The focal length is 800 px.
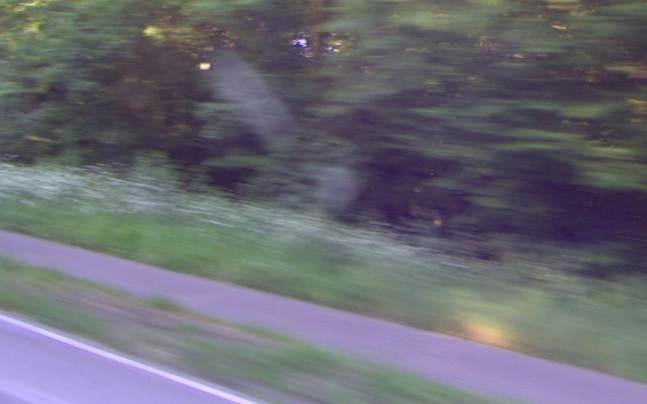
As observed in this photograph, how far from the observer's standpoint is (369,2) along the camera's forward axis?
10266 millimetres

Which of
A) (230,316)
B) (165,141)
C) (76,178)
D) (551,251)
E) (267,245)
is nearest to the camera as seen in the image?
(230,316)

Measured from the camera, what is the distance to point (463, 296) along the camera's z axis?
29.2 ft

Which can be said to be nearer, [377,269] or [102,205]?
[377,269]

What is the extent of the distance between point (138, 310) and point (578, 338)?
4.83 metres

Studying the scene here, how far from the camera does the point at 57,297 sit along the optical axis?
9185 millimetres

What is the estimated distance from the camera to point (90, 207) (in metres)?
14.0

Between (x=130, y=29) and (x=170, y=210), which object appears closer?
(x=170, y=210)

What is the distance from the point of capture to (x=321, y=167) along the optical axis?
13.9 meters

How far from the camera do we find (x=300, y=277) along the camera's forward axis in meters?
10.8

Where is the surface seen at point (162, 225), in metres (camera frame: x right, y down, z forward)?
(-2.57, 0.37, 13.48)

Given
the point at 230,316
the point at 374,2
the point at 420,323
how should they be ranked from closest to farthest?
1. the point at 230,316
2. the point at 420,323
3. the point at 374,2

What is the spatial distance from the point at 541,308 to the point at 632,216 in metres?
3.45

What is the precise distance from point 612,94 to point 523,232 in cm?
253

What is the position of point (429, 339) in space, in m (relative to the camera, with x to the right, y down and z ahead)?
(1.21, 1.49, 8.92)

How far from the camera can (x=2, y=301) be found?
8021 mm

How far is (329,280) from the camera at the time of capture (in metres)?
11.1

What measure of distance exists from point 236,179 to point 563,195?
10.3 m

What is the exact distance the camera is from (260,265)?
11028mm

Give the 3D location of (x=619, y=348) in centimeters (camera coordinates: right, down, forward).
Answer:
(311, 149, 805)

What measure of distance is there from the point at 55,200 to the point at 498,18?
894 centimetres

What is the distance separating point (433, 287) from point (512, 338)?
71.1 inches

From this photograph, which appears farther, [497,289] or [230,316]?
[497,289]
